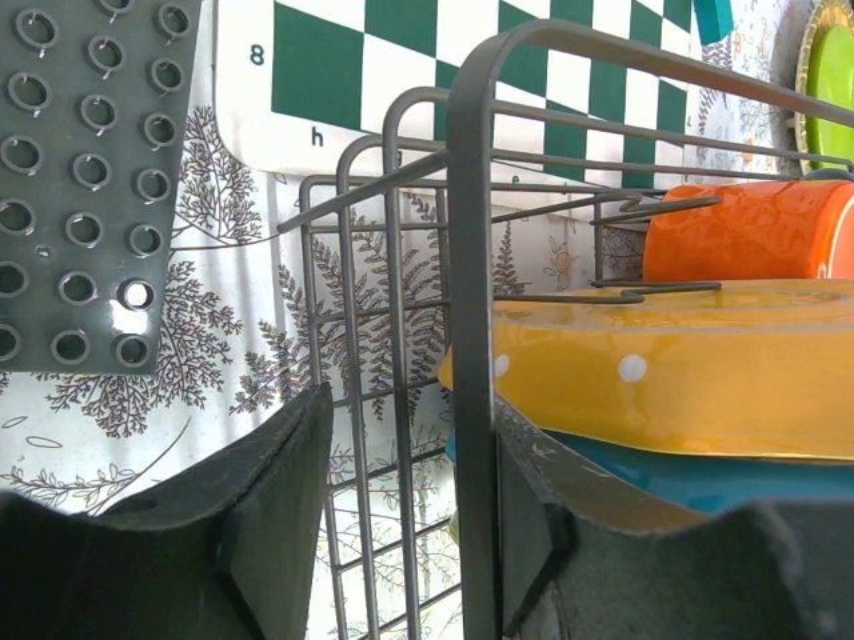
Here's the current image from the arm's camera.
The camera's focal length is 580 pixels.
[request] Nudging the orange cup sideways with fingers on its right side in the camera's view: away from the gripper or toward the gripper?
[reply] Toward the gripper
[request] If you pull the orange cup toward the centre of the photo, on which side of it are you, right or left?
[reply] Left
